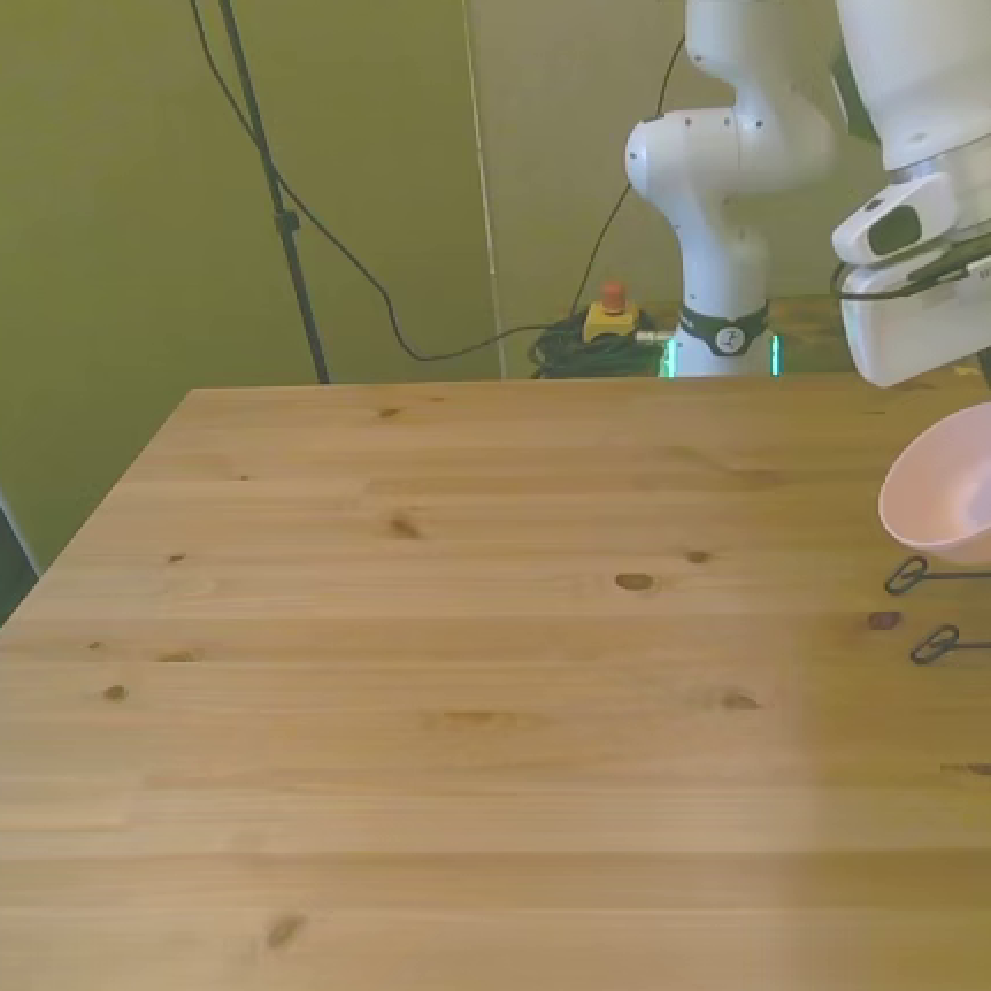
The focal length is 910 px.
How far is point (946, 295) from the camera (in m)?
0.560
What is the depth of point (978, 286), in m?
0.558
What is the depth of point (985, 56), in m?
0.502
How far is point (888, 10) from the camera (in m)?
0.503
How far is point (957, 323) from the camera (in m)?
0.564
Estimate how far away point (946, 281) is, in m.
0.560
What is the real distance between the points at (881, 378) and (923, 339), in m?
0.034
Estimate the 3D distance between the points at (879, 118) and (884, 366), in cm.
14.9
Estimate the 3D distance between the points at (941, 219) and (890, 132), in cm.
6.1
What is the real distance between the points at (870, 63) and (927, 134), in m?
0.053
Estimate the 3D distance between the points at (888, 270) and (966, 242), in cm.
4.8
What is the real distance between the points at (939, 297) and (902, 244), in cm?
4.6
